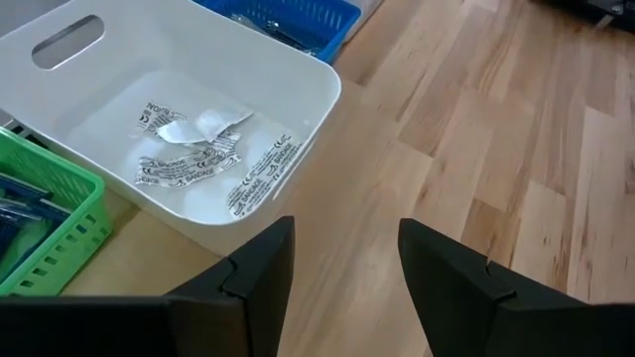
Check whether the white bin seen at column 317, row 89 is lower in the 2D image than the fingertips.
no
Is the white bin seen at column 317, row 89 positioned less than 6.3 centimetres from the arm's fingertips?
no
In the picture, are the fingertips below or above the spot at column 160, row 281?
above
